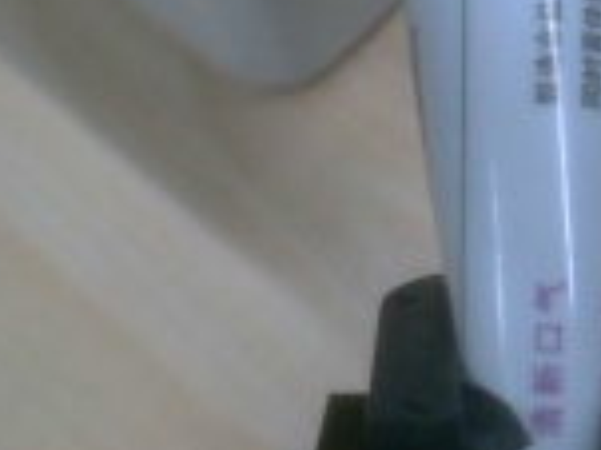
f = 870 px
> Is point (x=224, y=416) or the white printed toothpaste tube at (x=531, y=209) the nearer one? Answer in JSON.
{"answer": "white printed toothpaste tube at (x=531, y=209)"}
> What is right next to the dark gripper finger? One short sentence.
A white tube with printed Chinese text is right next to the dark gripper finger.
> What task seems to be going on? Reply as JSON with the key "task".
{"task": "grasping or moving a printed tube"}
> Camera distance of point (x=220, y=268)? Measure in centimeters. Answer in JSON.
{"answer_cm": 23.2}
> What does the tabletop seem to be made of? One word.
Wood
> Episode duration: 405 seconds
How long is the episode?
405 seconds
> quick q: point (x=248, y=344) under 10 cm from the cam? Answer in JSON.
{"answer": false}
